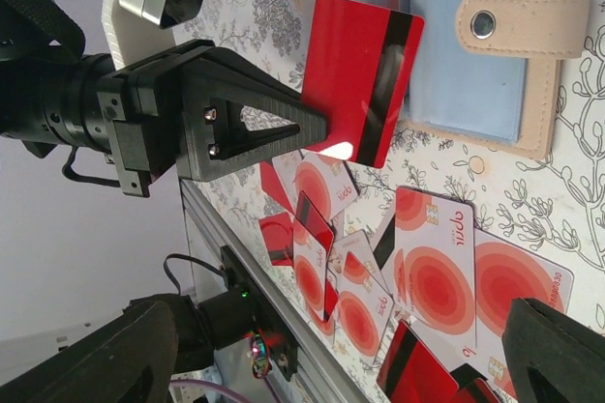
How far ahead of the fingertips is the red card @ x=363, y=44, measured along the gripper's pointing direction? Roughly is fine. 14 cm
What's the planar correction from the current tool axis to the red card @ x=363, y=44? Roughly is fine. right by 1 cm, up by 4 cm
